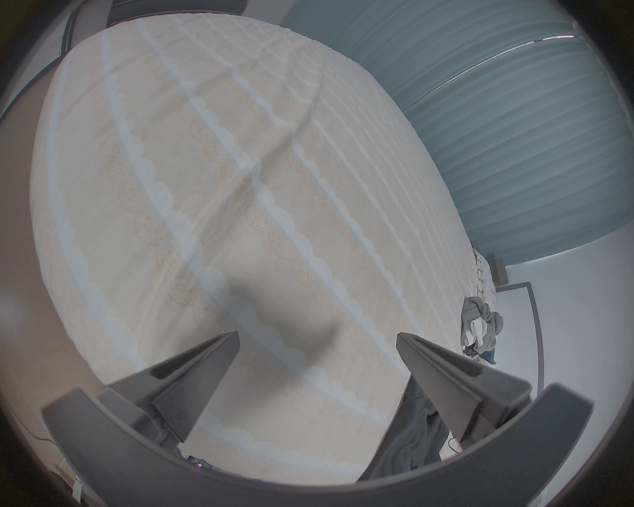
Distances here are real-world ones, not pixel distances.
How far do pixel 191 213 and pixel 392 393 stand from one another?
30.4cm

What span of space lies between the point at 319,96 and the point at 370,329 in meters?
0.379

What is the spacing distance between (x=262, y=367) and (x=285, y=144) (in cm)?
21.2

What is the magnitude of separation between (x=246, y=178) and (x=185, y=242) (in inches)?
2.83

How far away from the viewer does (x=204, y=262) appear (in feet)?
0.341

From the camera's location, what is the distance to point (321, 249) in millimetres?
166

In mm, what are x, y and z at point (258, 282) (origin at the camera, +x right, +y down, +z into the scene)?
(-44, 22, 123)

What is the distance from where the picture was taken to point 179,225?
99 mm

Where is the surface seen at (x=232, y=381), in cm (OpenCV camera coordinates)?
(-5.7, 8.7, 9.2)

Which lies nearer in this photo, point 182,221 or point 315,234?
point 182,221

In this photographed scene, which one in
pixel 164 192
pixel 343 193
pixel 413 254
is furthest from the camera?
pixel 413 254

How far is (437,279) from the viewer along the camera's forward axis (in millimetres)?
350

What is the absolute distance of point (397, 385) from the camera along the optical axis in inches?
7.56

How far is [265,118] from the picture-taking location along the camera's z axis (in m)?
0.163

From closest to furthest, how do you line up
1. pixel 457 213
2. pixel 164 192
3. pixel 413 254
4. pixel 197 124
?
pixel 164 192, pixel 197 124, pixel 413 254, pixel 457 213

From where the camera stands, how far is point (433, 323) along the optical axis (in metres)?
0.292

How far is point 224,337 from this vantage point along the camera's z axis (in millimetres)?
79

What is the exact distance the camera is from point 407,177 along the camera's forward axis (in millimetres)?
386

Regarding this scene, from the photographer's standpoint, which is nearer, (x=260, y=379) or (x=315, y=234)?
(x=260, y=379)

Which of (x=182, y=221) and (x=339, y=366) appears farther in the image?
(x=339, y=366)

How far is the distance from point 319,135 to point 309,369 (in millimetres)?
275

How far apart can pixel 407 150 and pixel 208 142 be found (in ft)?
2.017

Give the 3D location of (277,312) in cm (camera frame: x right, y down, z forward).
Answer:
(-3.0, 4.5, 12.6)
